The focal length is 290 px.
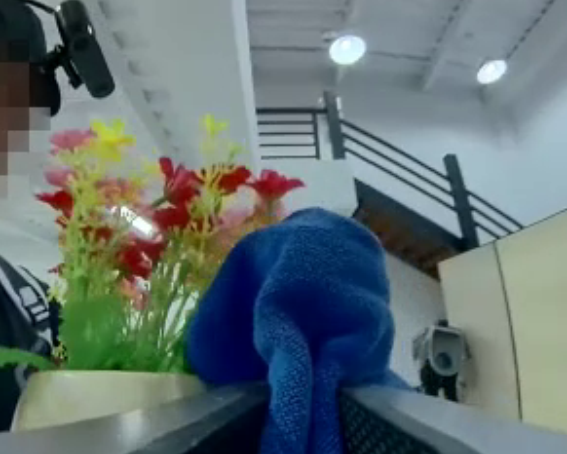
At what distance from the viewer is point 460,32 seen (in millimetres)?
4248

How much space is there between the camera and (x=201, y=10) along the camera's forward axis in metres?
1.09

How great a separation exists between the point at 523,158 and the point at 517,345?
4758 mm

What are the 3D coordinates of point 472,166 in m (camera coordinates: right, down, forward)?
(3.566, -1.190, 4.907)

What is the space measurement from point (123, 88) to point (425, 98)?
226.61 inches

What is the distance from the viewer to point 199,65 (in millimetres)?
1382

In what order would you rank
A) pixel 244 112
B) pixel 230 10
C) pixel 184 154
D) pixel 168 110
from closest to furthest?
pixel 230 10, pixel 244 112, pixel 168 110, pixel 184 154

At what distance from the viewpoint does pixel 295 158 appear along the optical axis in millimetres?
3435

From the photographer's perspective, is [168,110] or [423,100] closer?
[168,110]

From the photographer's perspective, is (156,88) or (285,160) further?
(285,160)

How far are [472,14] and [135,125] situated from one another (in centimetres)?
554.5

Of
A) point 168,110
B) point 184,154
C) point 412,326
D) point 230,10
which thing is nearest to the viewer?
point 230,10

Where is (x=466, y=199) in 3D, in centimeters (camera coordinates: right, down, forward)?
(233.9, -37.2, 336.2)

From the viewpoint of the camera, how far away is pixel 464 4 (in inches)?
148.92

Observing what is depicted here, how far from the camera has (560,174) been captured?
3.98m

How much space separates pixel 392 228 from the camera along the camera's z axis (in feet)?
12.79

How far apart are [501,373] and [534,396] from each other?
0.40m

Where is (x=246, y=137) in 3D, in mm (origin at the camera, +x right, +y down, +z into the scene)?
(-259, -619, 1996)

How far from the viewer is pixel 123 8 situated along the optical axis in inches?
53.78

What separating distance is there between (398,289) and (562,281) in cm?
285.6

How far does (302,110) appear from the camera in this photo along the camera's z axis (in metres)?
3.82

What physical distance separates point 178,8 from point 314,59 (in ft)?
16.23

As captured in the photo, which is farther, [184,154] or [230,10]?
[184,154]
